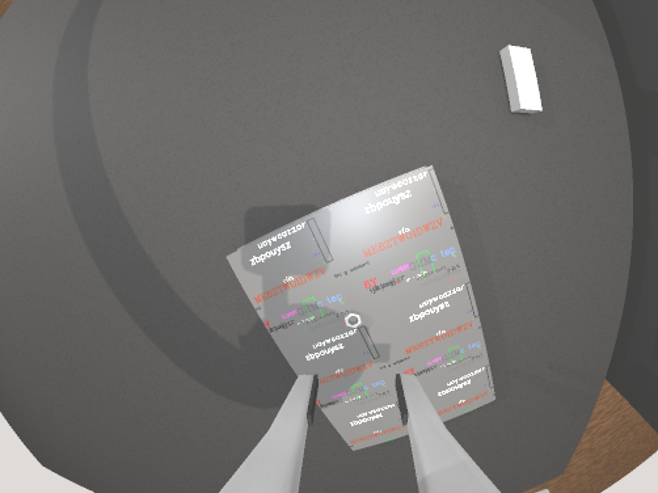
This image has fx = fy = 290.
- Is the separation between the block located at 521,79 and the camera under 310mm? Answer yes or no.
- yes
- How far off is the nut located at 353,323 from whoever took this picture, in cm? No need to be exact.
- 18cm
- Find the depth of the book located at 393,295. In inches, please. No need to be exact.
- 7in
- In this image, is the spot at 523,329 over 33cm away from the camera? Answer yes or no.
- no
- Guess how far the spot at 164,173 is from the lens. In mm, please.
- 185mm
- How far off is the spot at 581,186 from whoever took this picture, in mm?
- 165mm
